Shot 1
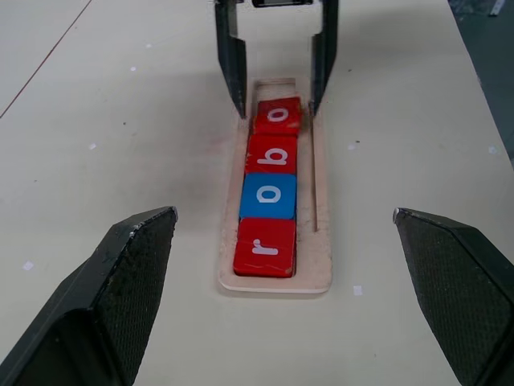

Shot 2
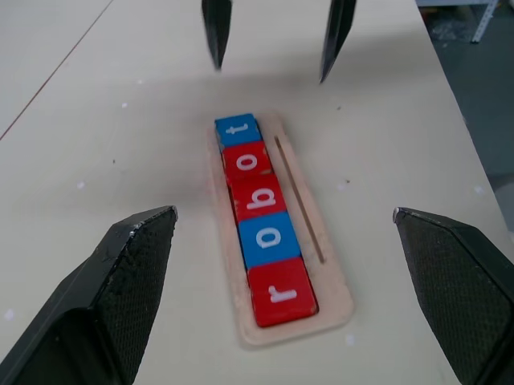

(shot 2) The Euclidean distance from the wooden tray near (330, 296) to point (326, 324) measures 1.4 cm.
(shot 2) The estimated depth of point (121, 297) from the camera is 6.5 cm.
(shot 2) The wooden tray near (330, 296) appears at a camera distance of 16.1 cm.
